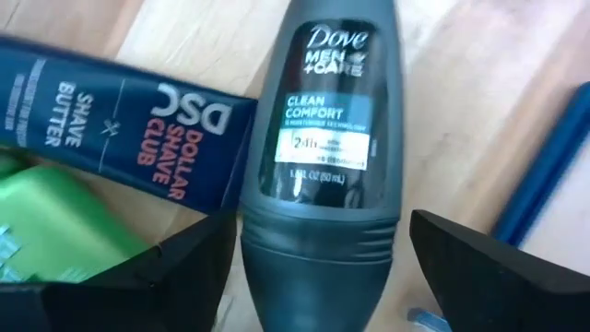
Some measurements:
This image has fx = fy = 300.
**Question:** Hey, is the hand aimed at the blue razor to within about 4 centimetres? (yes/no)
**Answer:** No.

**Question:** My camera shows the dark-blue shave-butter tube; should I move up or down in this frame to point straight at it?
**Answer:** Up.

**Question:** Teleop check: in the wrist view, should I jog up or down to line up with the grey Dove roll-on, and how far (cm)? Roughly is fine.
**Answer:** Up by 4 centimetres.

